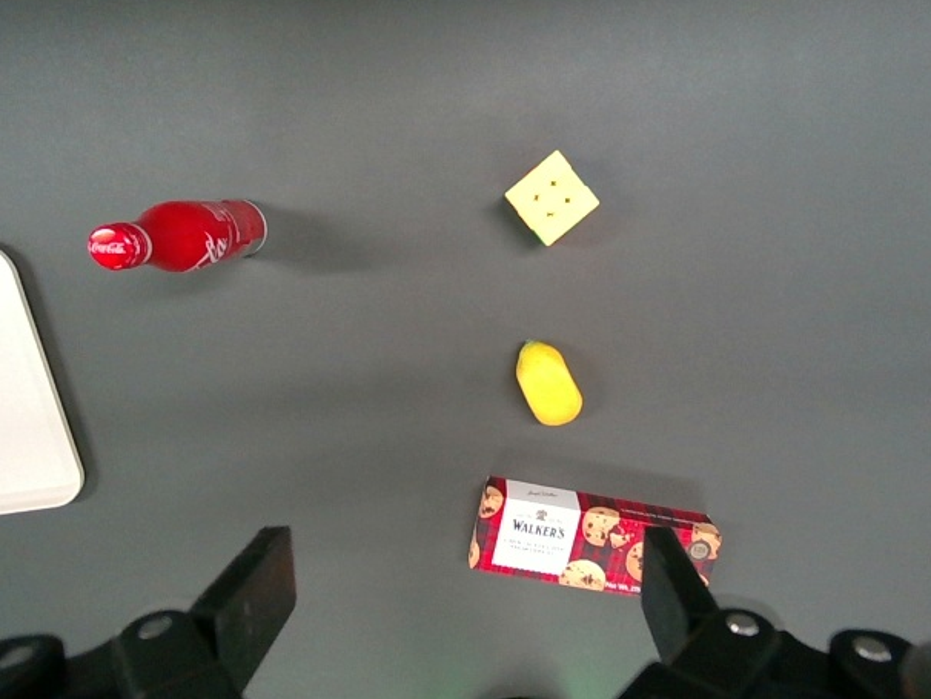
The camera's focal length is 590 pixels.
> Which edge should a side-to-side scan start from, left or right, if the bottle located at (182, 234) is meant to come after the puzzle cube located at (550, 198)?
Right.
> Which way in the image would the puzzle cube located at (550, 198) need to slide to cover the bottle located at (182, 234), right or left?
Left.
